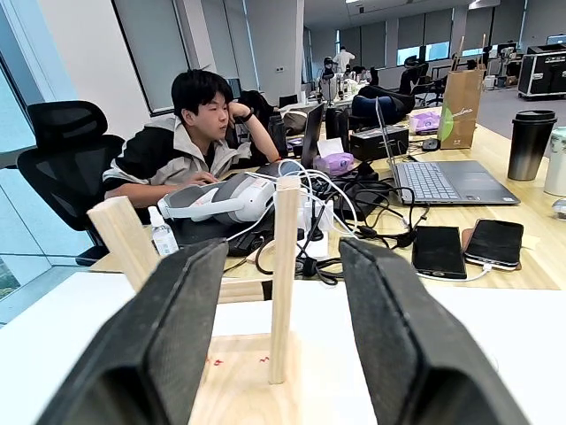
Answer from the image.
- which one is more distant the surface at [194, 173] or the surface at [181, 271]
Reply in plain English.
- I think the surface at [194, 173].
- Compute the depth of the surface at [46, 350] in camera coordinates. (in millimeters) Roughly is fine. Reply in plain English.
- Depth: 392 mm.
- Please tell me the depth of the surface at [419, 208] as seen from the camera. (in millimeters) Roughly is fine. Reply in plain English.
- About 580 mm from the camera.
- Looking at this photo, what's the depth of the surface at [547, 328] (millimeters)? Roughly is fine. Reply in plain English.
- I'd say 304 mm.
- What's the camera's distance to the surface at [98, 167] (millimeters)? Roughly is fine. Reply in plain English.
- The camera is 1111 mm from the surface at [98, 167].
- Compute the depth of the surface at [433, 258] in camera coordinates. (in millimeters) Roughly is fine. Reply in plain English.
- It's 434 mm away.
